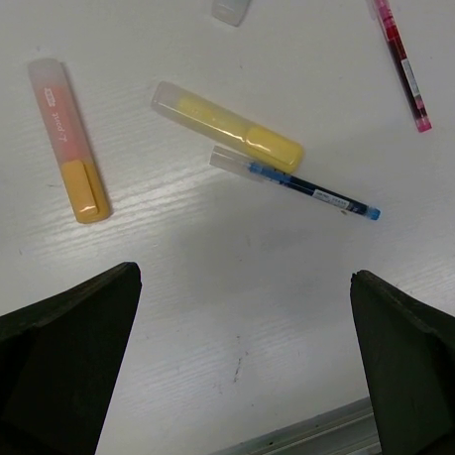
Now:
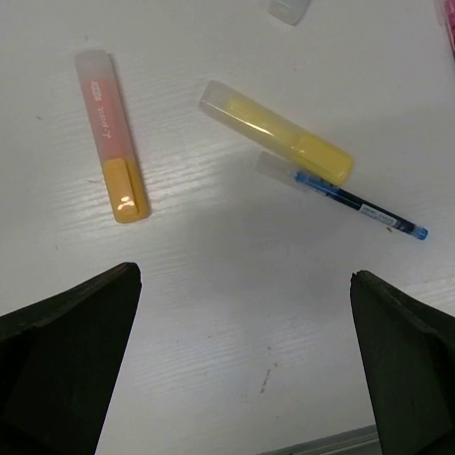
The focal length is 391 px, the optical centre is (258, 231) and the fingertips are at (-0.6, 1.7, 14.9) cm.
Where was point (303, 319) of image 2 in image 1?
[271, 307]
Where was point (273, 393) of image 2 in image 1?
[246, 381]
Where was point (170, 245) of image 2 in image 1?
[133, 243]
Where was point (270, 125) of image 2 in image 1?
[220, 120]
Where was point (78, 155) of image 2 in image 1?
[37, 160]
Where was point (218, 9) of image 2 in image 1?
[164, 14]
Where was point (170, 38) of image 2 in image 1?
[119, 44]
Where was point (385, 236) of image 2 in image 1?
[340, 220]
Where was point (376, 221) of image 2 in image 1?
[329, 205]
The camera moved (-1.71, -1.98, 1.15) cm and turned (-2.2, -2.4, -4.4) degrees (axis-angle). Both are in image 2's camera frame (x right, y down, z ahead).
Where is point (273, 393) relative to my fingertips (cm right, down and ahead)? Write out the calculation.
Same point in image 1: (246, 381)
Lens distortion: small
With the camera's turn undone = (246, 381) rotated by (2.2, 2.4, 4.4) degrees = (252, 363)
Parallax in y = 363 - 393 = -30 px
Pixels from centre = 363 - 231 = 132 px
Depth = (focal length · move down - pixels from centre · move ahead) / parallax = (391 · (-1.98) - 132 · 1.15) / (-30) = (-774.18 - 151.8) / (-30) = -925.98 / (-30) = 30.9 cm
Right of the camera = (x - centre x) · depth / focal length = (273 - 258) · 30.9 / 391 = 1.2 cm
Down from the camera = (y - centre y) · depth / focal length = (393 - 231) · 30.9 / 391 = 12.8 cm
From the fingertips = (right, down, depth) - fingertips = (1.2, 12.8, 30.9) - (-0.6, 1.7, 14.9) = (1.8, 11.1, 16.0) cm
Between the fingers? no
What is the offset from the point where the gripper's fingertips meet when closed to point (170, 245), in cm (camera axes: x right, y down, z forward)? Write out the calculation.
Same point in image 1: (133, 243)
Lens distortion: small
With the camera's turn undone = (133, 243) rotated by (2.2, 2.4, 4.4) degrees = (151, 219)
Parallax in y = 219 - 245 = -26 px
Pixels from centre = 219 - 231 = -12 px
Depth = (focal length · move down - pixels from centre · move ahead) / parallax = (391 · (-1.98) - (-12) · 1.15) / (-26) = (-774.18 - (-13.8)) / (-26) = -760.38 / (-26) = 29.2 cm
Right of the camera = (x - centre x) · depth / focal length = (170 - 258) · 29.2 / 391 = -6.6 cm
Down from the camera = (y - centre y) · depth / focal length = (245 - 231) · 29.2 / 391 = 1.0 cm
From the fingertips = (right, down, depth) - fingertips = (-6.6, 1.0, 29.2) - (-0.6, 1.7, 14.9) = (-6.0, -0.7, 14.3) cm
Between the fingers? no
